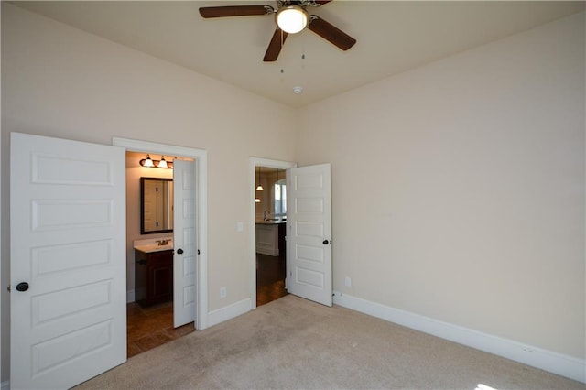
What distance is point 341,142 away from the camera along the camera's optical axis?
4.01m

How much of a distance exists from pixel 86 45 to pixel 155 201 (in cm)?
257

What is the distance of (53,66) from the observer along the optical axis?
229 centimetres

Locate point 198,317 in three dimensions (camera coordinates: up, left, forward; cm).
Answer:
(-150, 116, 324)

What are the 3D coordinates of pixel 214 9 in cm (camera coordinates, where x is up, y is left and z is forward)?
(129, 55, 184)

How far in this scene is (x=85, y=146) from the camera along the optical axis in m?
2.30

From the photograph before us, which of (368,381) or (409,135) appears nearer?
(368,381)

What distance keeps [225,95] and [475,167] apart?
3154mm

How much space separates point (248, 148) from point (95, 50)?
1.95 m

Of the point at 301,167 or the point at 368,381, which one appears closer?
the point at 368,381

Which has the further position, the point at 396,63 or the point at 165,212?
the point at 165,212

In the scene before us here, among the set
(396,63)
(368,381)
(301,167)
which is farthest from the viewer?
(301,167)

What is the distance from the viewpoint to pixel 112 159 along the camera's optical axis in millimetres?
2461

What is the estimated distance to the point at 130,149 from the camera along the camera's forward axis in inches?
107

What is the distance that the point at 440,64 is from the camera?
3.05 m

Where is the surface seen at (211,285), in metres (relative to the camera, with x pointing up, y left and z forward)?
(-1.15, 1.04, 3.36)

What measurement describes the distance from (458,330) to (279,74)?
363 centimetres

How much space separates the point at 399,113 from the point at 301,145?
169 cm

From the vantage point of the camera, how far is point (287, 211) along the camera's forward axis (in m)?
4.50

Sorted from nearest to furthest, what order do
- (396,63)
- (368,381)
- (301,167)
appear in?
1. (368,381)
2. (396,63)
3. (301,167)

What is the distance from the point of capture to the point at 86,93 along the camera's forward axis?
2457mm

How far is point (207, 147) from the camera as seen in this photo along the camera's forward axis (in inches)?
132

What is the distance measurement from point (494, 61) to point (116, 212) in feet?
13.3
